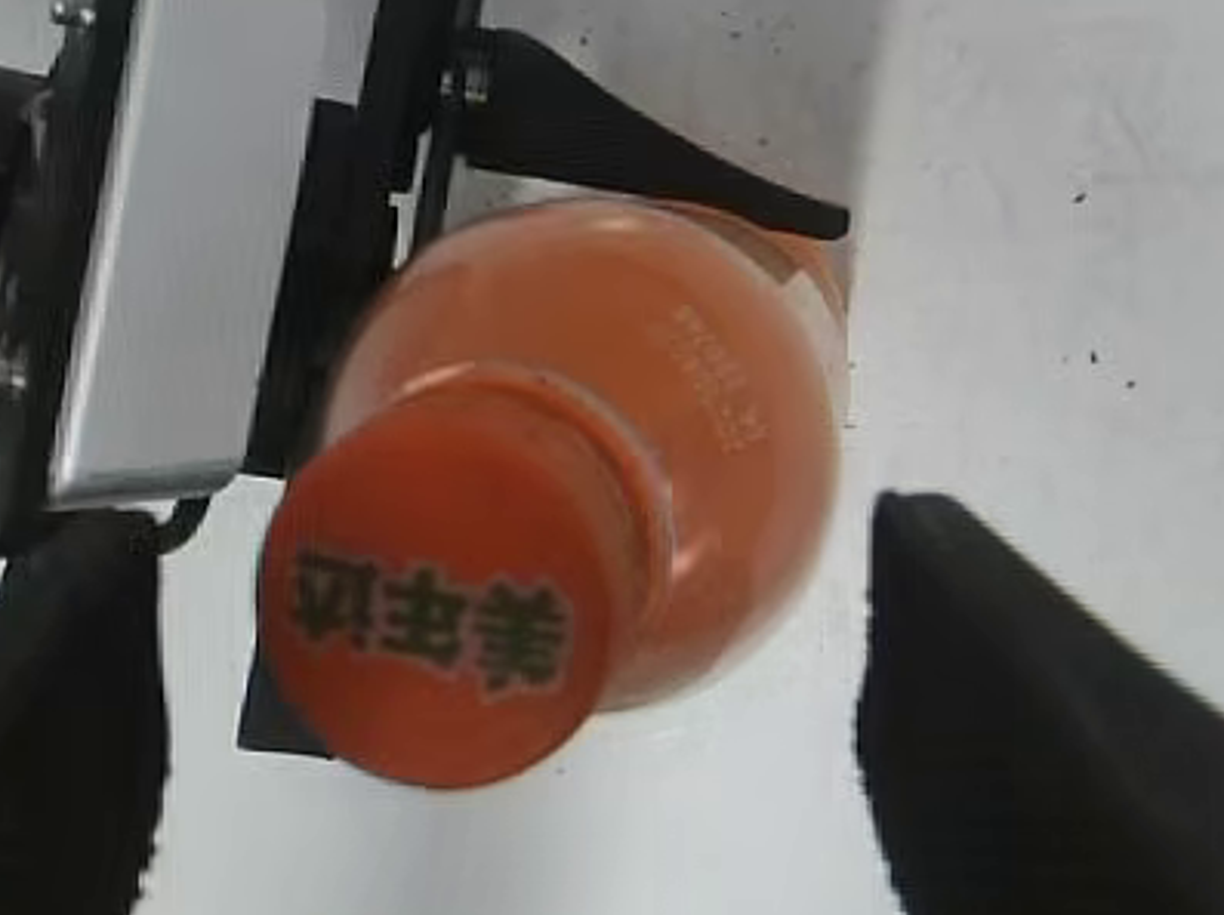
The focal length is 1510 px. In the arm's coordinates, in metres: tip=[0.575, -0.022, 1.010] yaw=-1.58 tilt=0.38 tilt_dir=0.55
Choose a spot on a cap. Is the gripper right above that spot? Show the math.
Cap: at (451, 596)
Going straight down, the gripper lands at: (516, 618)
Error right in the picture ≈ -0.002 m
Error up in the picture ≈ 0.005 m
Picture right, in the arm's axes = (cos(yaw), sin(yaw)) = (cos(-1.58), sin(-1.58)) = (-0.009, -1.000)
Picture up, in the arm's axes = (-sin(yaw), cos(yaw)) = (1.000, -0.009)
Move = error right × picture right + error up × picture up = -0.002 × (-0.009, -1.000) + 0.005 × (1.000, -0.009) = (0.005, 0.002) m
Goal = tip + move = (0.575, -0.022) + (0.005, 0.002) = (0.580, -0.020) m
Distance to move = √(0.005² + 0.002²) = 0.005 m
Lined up (within 0.02 m)? 0.005 < 0.02, so yes
